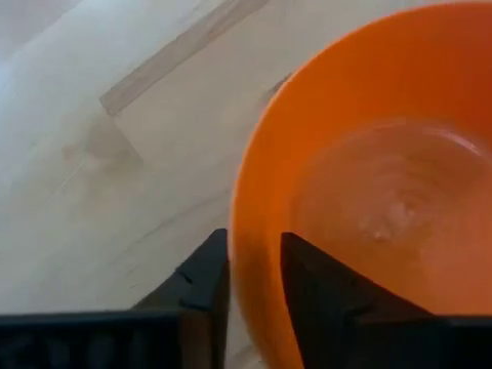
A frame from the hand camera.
**Question:** Is the robot's tool lined up with the orange mini bowl near x=400, y=185, allowing 2cm of error? Write 1 for yes and 0 for no.
**Answer:** 0

**Question:** Report the distance the orange mini bowl near x=400, y=185 lies ahead of the fingertips along the gripper's heading. Report lengths in centimetres. Just the number.
**Answer:** 2.1

